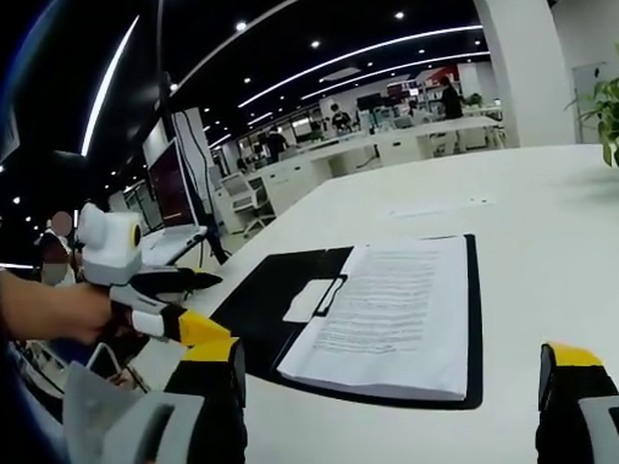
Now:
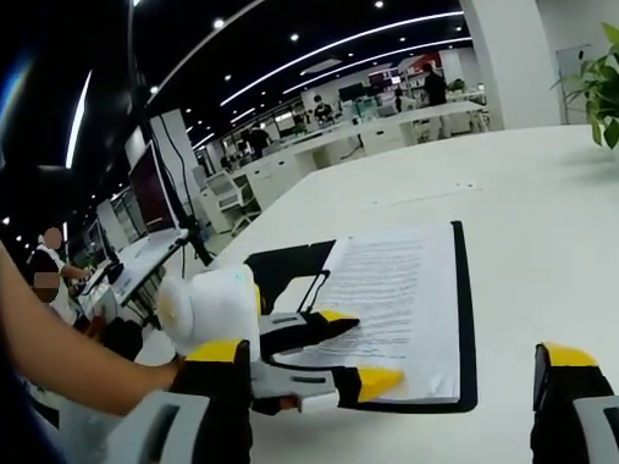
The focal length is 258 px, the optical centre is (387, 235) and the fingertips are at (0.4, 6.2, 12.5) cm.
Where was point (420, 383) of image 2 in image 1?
[429, 381]
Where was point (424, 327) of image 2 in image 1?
[435, 330]
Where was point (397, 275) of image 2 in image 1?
[411, 281]
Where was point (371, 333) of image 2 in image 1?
[386, 333]
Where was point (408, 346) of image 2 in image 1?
[420, 345]
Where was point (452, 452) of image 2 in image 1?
[456, 446]
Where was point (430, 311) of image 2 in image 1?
[442, 316]
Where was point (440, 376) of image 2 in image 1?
[448, 375]
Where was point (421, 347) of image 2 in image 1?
[432, 347]
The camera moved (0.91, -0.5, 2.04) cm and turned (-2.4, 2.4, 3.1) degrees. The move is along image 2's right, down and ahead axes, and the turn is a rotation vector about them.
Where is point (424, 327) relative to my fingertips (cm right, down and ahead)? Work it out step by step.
Same point in image 1: (435, 330)
Lens distortion: small
With the camera's turn undone = (435, 330) rotated by (2.4, -2.4, -3.1) degrees = (428, 315)
Parallax in y = 315 - 327 = -12 px
Pixels from centre = 315 - 235 = 80 px
Depth = (focal length × move down - pixels from centre × move ahead) / parallax = (258 × (-0.5) - 80 × 2.04) / (-12) = (-129 - 163.2) / (-12) = -292.2 / (-12) = 24.3 cm
Right of the camera ≈ 3.7 cm
Down from the camera ≈ 9.1 cm
From the fingertips = (right, down, depth) - fingertips = (3.7, 9.1, 24.3) - (0.4, 6.2, 12.5) = (3.3, 2.9, 11.8) cm
Between the fingers? no
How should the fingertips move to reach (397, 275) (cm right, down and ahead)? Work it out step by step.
Same point in image 1: (411, 281)
Lens distortion: small
With the camera's turn undone = (411, 281) rotated by (2.4, -2.4, -3.1) degrees = (402, 269)
Parallax in y = 269 - 275 = -6 px, too small to triangulate
Estimated depth ≈ 34.2 cm
Right of the camera = (x - centre x) × depth / focal length = (397 - 387) × 34.2 / 258 = 1.3 cm
Down from the camera = (y - centre y) × depth / focal length = (275 - 235) × 34.2 / 258 = 5.3 cm
From the fingertips = (right, down, depth) - fingertips = (1.3, 5.3, 34.2) - (0.4, 6.2, 12.5) = (0.9, -0.9, 21.7) cm
Between the fingers? no
